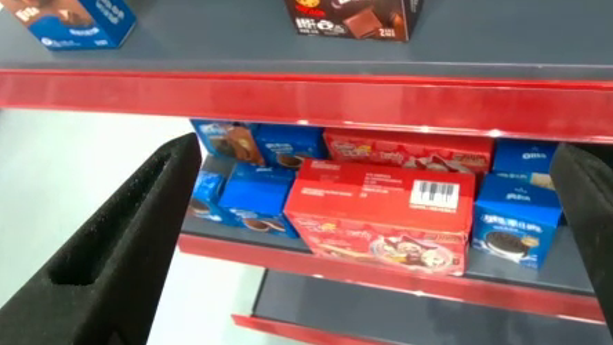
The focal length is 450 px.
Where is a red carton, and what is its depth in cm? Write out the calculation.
Position in the image: (381, 215)
Opposite edges: (286, 208), (470, 225)
Apparent span = sqrt((470 - 286)^2 + (225 - 208)^2) = 185 px
Physical span ≈ 23.7 cm
Distance = focal length * physical span / apparent span = 450 * 23.7 / 185 = 57.6 cm
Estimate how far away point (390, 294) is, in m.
1.088
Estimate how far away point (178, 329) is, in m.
1.280
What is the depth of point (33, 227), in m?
1.648
